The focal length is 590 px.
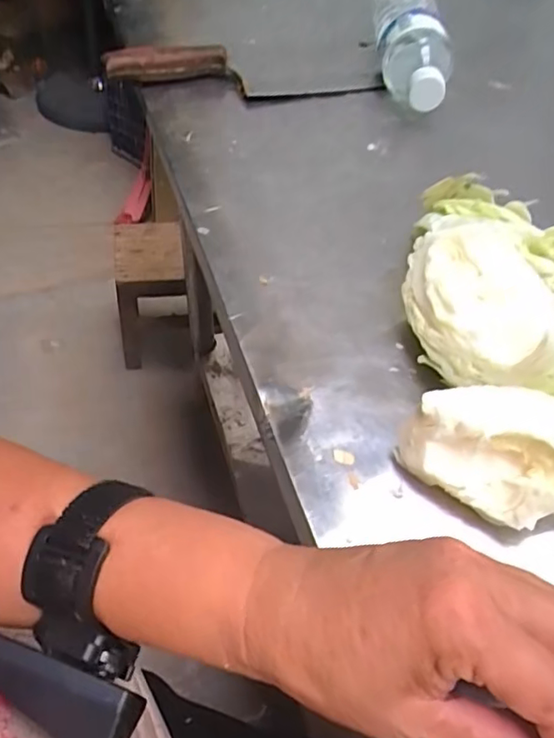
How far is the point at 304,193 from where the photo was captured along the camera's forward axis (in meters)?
0.470

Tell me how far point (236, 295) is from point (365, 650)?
0.243 m

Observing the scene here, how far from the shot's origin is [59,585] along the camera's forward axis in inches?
9.09

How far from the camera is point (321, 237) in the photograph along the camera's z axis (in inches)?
16.85

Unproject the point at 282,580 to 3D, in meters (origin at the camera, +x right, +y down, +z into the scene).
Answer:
(0.002, 0.081, 0.223)

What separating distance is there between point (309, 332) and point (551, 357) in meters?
0.138

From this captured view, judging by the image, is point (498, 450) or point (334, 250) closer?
point (498, 450)

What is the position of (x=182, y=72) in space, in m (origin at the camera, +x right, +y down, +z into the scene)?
(-0.094, -0.294, 0.586)

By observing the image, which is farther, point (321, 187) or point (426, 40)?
point (426, 40)

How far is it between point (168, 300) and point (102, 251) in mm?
528

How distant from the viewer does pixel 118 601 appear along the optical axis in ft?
0.751

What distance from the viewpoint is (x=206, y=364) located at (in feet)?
3.721

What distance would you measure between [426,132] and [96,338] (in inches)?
40.47

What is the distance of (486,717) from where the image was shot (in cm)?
20.3

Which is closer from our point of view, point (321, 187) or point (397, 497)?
point (397, 497)

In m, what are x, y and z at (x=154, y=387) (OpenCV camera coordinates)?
(-0.284, 0.044, 1.348)

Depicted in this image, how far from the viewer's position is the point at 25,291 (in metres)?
1.489

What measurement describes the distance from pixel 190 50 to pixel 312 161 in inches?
7.86

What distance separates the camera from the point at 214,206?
45.0cm

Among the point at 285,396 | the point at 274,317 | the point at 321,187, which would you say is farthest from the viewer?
the point at 321,187

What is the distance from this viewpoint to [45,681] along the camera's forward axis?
9.22 inches

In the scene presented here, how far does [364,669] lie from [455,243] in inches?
9.89

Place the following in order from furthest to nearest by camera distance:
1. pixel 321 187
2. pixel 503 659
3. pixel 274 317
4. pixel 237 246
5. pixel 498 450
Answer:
pixel 321 187
pixel 237 246
pixel 274 317
pixel 498 450
pixel 503 659
